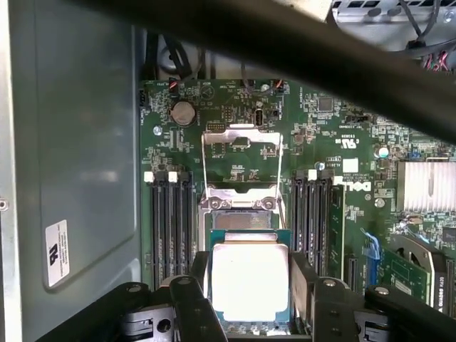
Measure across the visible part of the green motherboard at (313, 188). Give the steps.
Real span: about 22.3 cm
Edge pixels: (142, 180), (411, 193)
Span in the image = sqrt((411 - 142)^2 + (193 - 180)^2) = 269 px
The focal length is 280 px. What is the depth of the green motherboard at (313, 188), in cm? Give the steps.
Distance from the camera = focal length * real span / span in the image = 280 * 22.3 / 269 = 23.2 cm
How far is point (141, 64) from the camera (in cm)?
25.1
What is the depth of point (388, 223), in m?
0.245
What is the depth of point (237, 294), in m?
0.151
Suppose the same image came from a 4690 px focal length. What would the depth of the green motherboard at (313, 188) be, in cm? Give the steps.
Distance from the camera = focal length * real span / span in the image = 4690 * 22.3 / 269 = 388.8 cm
